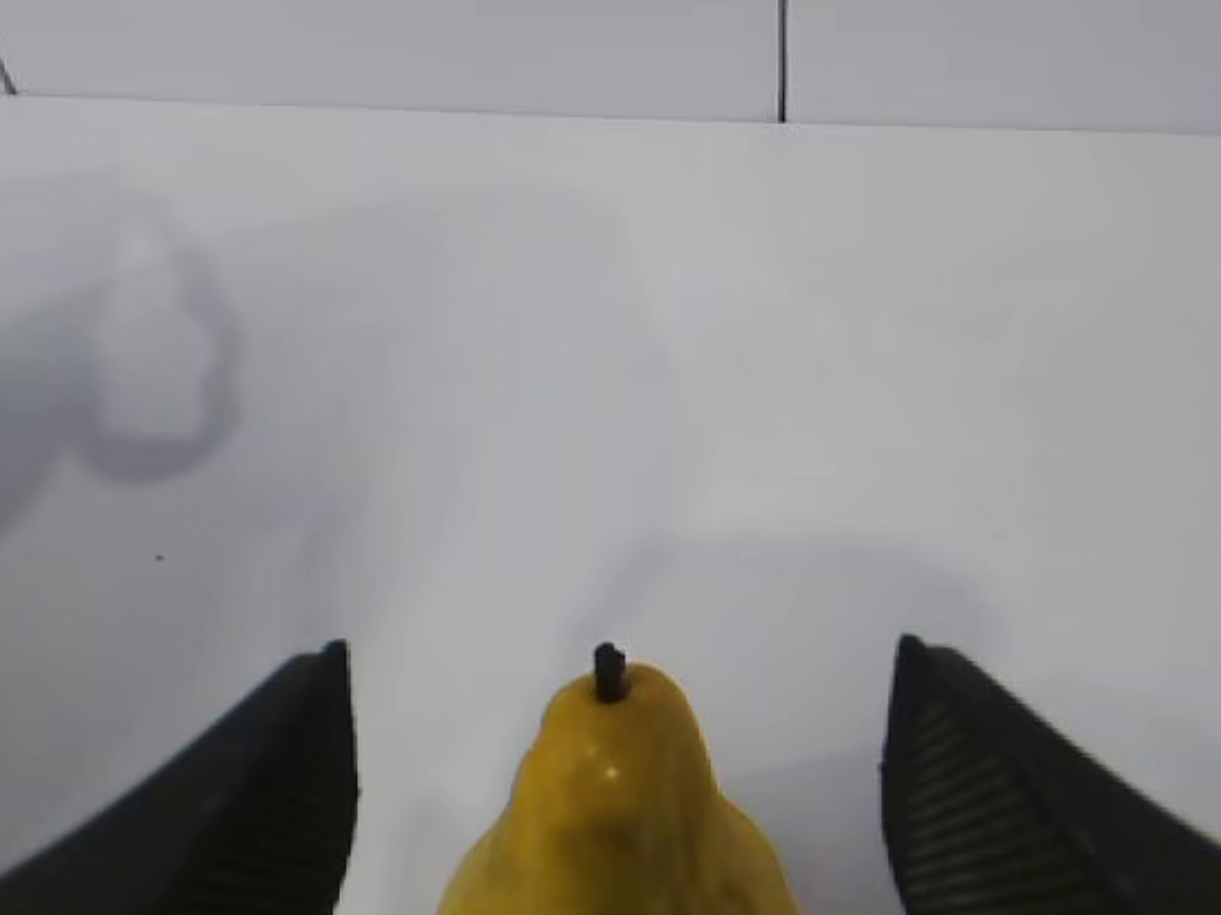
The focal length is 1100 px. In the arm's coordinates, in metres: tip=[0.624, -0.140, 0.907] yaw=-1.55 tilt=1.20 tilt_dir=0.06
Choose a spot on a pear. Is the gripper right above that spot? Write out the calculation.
Pear: at (621, 913)
Going straight down, the gripper lands at: (634, 863)
Gap right in the picture ≈ -0.002 m
Gap up in the picture ≈ -0.003 m
Picture right, in the arm's axes = (cos(yaw), sin(yaw)) = (cos(-1.55), sin(-1.55)) = (0.021, -1.000)
Picture up, in the arm's axes = (-sin(yaw), cos(yaw)) = (1.000, 0.021)
Move = gap right × picture right + gap up × picture up = -0.002 × (0.021, -1.000) + (-0.003) × (1.000, 0.021) = (-0.003, 0.002) m
New position = tip + move = (0.624, -0.140) + (-0.003, 0.002) = (0.621, -0.138) m
Distance to move = √((-0.003)² + 0.002²) = 0.004 m
Lined up (within 0.02 m)? 0.004 < 0.02, so yes
